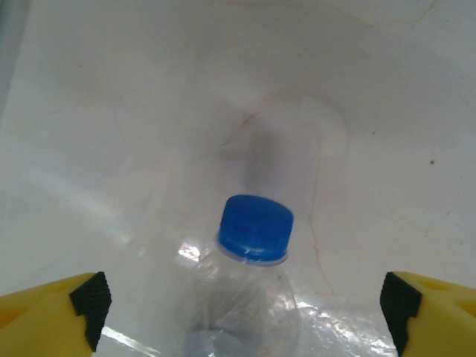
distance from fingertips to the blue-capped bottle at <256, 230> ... 2.6 cm
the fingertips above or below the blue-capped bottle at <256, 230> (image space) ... below
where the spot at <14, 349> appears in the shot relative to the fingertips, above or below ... below
